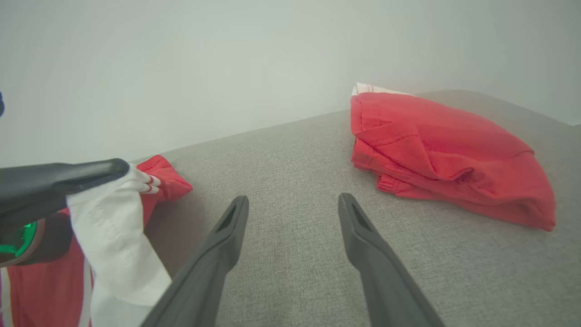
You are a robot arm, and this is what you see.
**Question:** Determine whether pixel (214, 78) or pixel (516, 271) is closer to the camera. Tell me briefly.
**Answer:** Pixel (516, 271) is closest.

**Question:** Determine whether pixel (287, 315) or pixel (69, 95) is closer to the camera. Tell me briefly.
**Answer:** Pixel (287, 315) is closest.

**Question:** Determine whether pixel (222, 129) or pixel (473, 245) is closer to the camera. Tell me briefly.
**Answer:** Pixel (473, 245) is closest.

